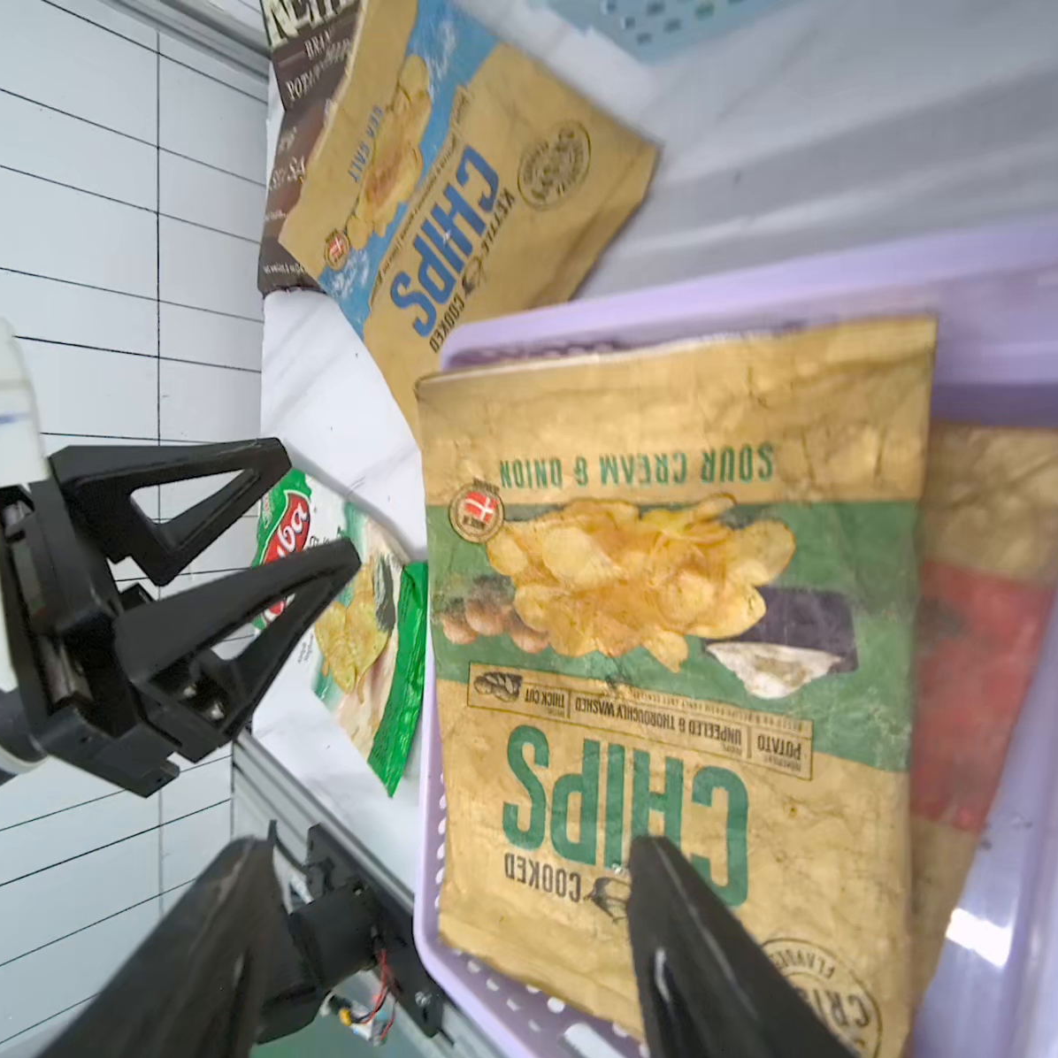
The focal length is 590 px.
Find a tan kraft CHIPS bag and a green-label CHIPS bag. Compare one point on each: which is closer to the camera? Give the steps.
Tan kraft CHIPS bag: at (474, 182), depth ~ 38.5 cm
Green-label CHIPS bag: at (669, 499), depth ~ 21.6 cm
Depths: 21.6 < 38.5
Closer to the camera: green-label CHIPS bag
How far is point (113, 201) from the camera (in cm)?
60.4
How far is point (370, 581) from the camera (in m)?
0.517
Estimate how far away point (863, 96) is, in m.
0.244
